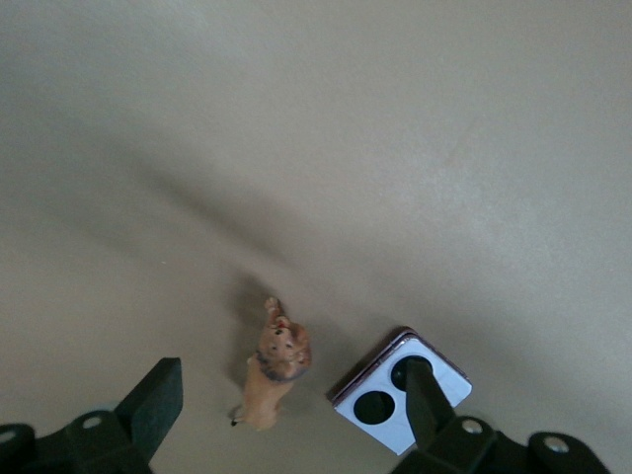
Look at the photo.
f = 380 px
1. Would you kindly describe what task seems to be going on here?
A gripper seems to be approaching small objects on a plain surface, perhaps to pick one up.
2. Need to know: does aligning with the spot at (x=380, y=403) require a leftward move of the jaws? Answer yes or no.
No.
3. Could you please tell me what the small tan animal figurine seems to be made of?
It seems to be made of molded plastic or rubber.
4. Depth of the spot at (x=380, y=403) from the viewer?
27.8 cm.
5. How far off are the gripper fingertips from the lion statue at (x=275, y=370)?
5.5 cm.
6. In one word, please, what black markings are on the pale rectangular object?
Dots
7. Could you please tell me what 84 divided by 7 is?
It is 12
